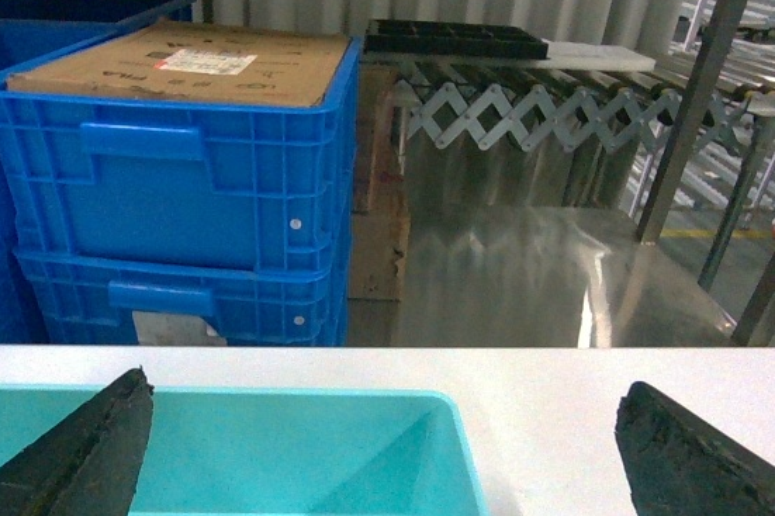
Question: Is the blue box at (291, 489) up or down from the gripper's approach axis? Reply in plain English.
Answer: In gripper coordinates, pointing straight at the blue box at (291, 489) requires the gripper to move down.

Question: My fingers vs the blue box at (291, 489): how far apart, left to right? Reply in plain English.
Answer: The left/right displacement of the blue box at (291, 489) relative to the tool tip is 3.8cm left.

